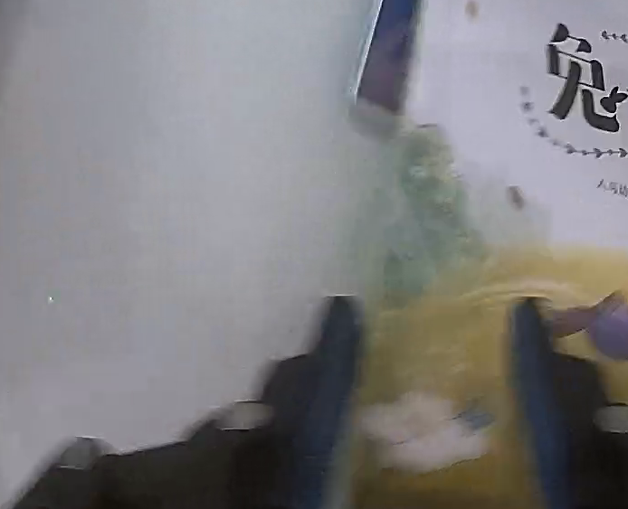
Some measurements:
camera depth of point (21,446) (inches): 4.1
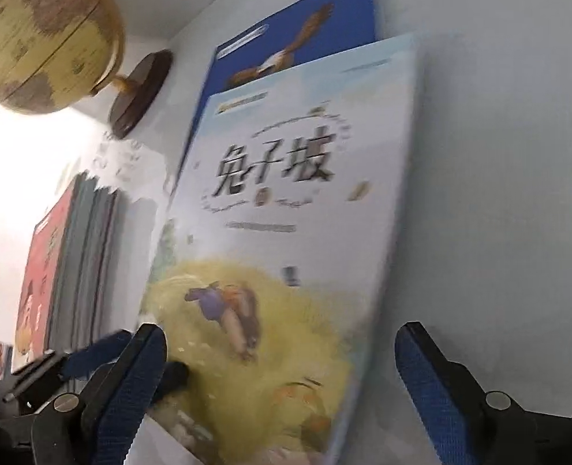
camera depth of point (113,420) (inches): 2.8
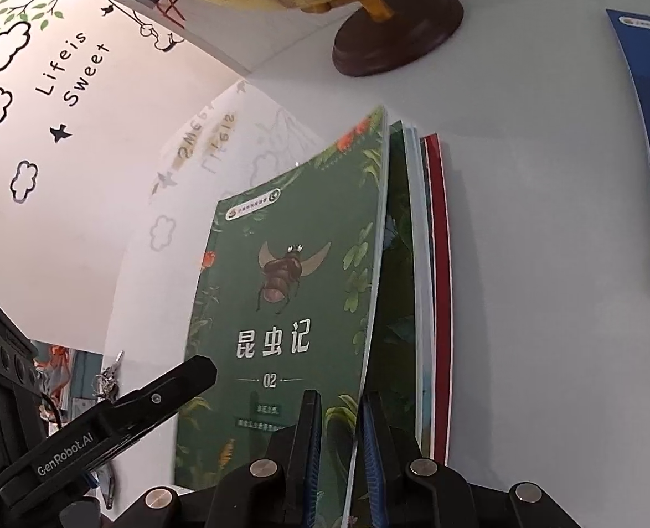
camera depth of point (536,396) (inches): 4.8
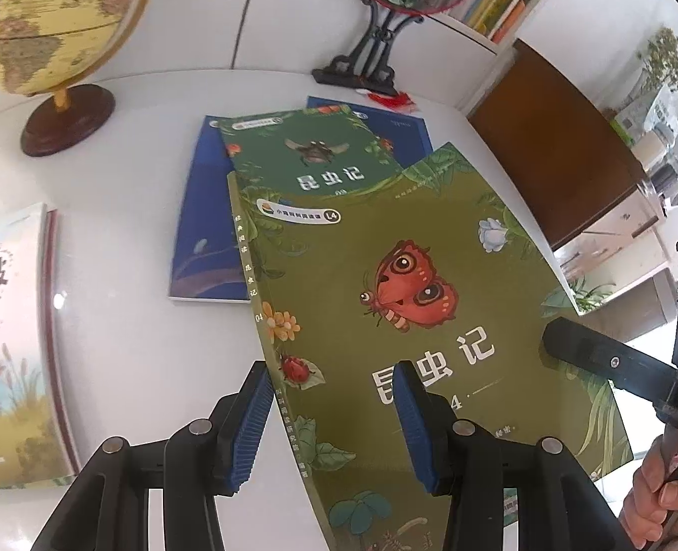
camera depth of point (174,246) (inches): 8.6
